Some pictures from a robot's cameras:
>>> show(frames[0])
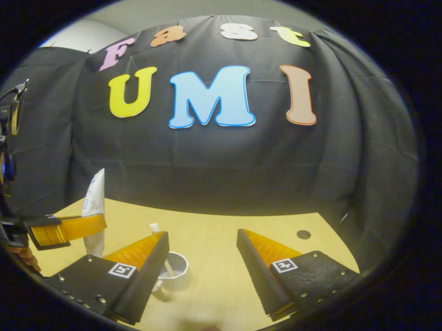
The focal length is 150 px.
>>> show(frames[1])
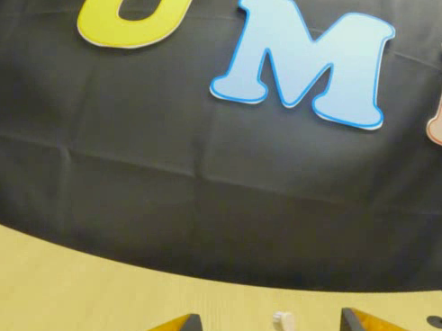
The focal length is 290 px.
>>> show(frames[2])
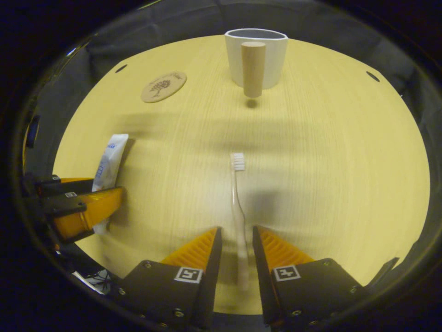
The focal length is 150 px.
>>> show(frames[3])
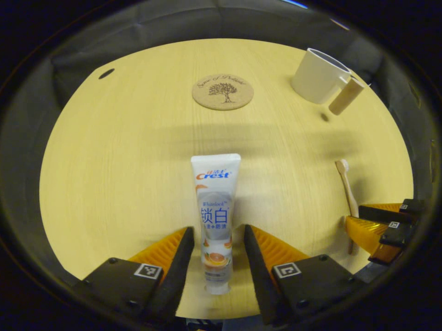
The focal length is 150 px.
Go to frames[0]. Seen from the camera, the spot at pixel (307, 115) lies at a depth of 497 mm.
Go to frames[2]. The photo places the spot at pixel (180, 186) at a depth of 160 mm.
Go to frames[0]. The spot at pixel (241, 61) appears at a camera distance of 499 mm.
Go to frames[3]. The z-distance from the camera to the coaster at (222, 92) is 205 mm.
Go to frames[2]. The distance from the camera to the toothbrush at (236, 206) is 144 mm.
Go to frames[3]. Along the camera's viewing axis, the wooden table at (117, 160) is 171 mm out.
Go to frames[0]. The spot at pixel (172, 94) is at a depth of 573 mm.
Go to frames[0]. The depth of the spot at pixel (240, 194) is 612 mm.
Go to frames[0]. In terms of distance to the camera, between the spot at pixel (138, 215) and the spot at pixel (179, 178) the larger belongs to the spot at pixel (179, 178).
